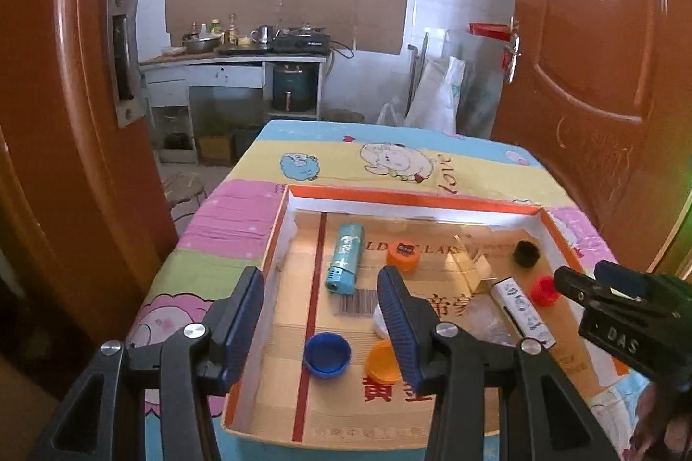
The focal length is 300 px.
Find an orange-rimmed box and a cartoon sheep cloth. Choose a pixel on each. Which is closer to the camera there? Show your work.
Orange-rimmed box: at (278, 404), depth ≈ 14.7 cm
Cartoon sheep cloth: at (388, 159), depth ≈ 42.0 cm
Depths: 14.7 < 42.0
Closer: orange-rimmed box
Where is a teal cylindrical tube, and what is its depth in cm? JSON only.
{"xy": [340, 280], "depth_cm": 21.4}
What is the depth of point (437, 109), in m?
1.369
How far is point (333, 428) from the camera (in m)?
0.136
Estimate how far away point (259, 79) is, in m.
1.570
